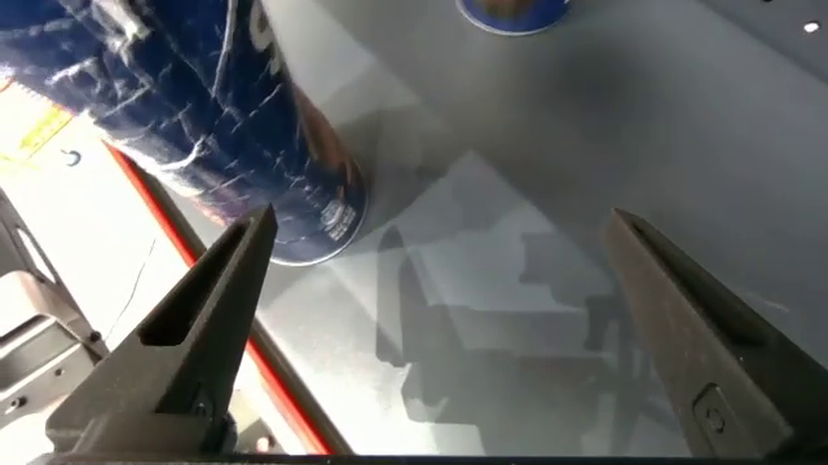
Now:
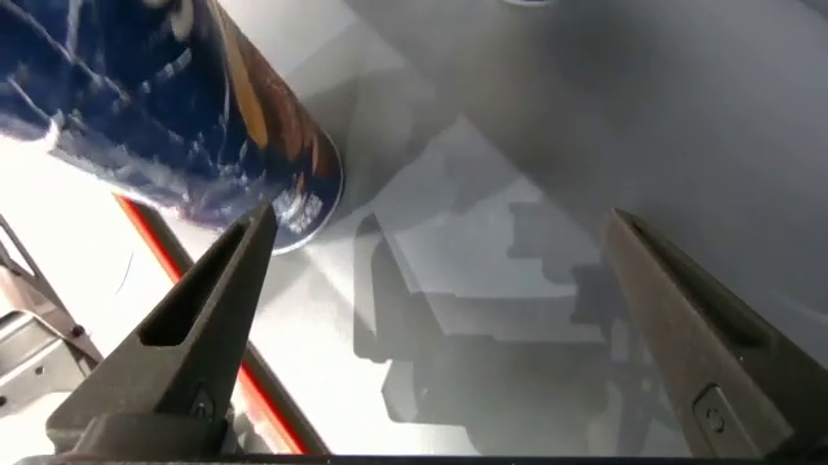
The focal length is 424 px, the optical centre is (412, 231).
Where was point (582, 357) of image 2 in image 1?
[585, 367]
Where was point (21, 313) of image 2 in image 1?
[44, 317]
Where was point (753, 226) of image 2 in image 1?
[736, 252]
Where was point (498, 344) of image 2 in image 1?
[509, 354]
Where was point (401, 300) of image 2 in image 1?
[423, 312]
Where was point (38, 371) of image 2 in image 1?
[57, 373]
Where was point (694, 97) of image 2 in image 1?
[683, 136]
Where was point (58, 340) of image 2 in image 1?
[77, 344]
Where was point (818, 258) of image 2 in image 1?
[792, 283]
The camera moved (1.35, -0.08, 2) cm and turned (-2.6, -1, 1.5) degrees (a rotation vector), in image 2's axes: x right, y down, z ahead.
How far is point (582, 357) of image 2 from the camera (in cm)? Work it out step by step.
In image 1: (585, 367)
Lens distortion: small
Corrected for the turn = (585, 367) rotated by (2.6, 1, -1.5) degrees = (595, 342)
Shift in y = 342 - 357 = -15 px
Pixels from centre = 342 - 231 = 111 px
Depth = (focal length * move down - pixels from centre * move ahead) / shift = (424 * (-0.08) - 111 * 2) / (-15) = (-33.92 - 222) / (-15) = -255.92 / (-15) = 17.1 cm
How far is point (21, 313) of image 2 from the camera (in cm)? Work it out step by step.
In image 1: (44, 317)
Lens distortion: small
Corrected for the turn = (44, 317) rotated by (2.6, 1, -1.5) degrees = (62, 305)
Shift in x = 62 - 21 = 41 px
Pixels from centre = 62 - 412 = -350 px
Depth = (focal length * move right - pixels from centre * move ahead) / shift = (424 * 1.35 - (-350) * 2) / 41 = (572.4 - (-700)) / 41 = 1272.4 / 41 = 31.0 cm
